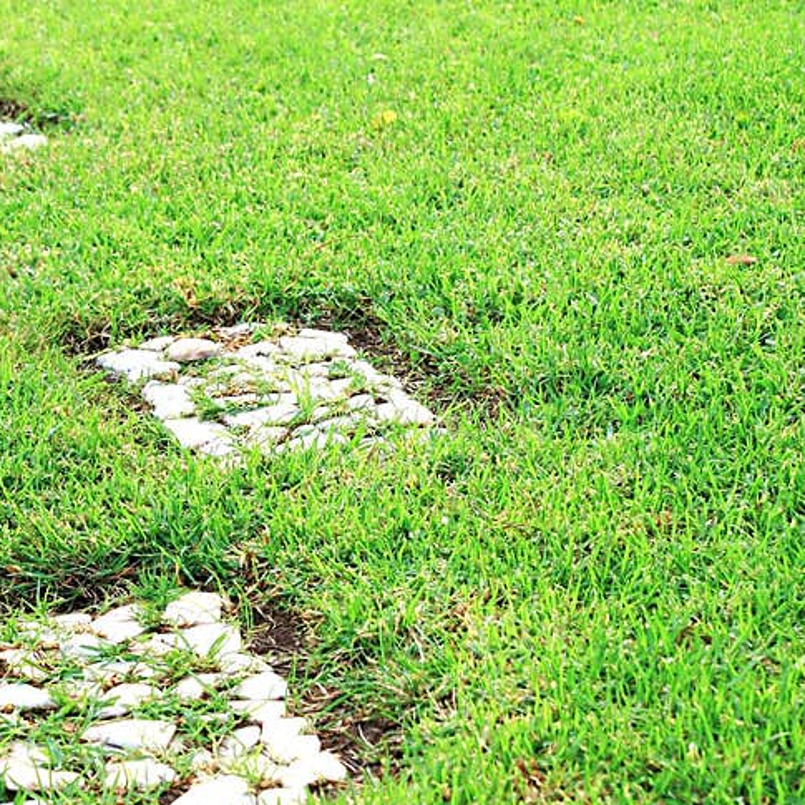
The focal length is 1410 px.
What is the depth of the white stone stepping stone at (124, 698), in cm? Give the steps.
Opposite edges: (97, 717), (157, 688)
Real size ≈ 13.4 cm
Size in the image = √((157 - 97)² + (717 - 688)²) = 67 px
Distance from the camera = focal length · real size / size in the image = 1410 · 13.4 / 67 = 282.0 cm
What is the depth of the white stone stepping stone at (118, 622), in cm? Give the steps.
Opposite edges: (92, 629), (144, 615)
Real size ≈ 11.6 cm
Size in the image = √((144 - 92)² + (629 - 615)²) = 54 px
Distance from the camera = focal length · real size / size in the image = 1410 · 11.6 / 54 = 302.9 cm
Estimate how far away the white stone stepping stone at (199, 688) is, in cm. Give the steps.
Opposite edges: (172, 692), (220, 677)
Real size ≈ 10.1 cm
Size in the image = √((220 - 172)² + (692 - 677)²) = 50 px
Distance from the camera = focal length · real size / size in the image = 1410 · 10.1 / 50 = 284.8 cm
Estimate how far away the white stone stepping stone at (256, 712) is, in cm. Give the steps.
Opposite edges: (236, 713), (289, 712)
Real size ≈ 10.5 cm
Size in the image = √((289 - 236)² + (713 - 712)²) = 53 px
Distance from the camera = focal length · real size / size in the image = 1410 · 10.5 / 53 = 279.3 cm
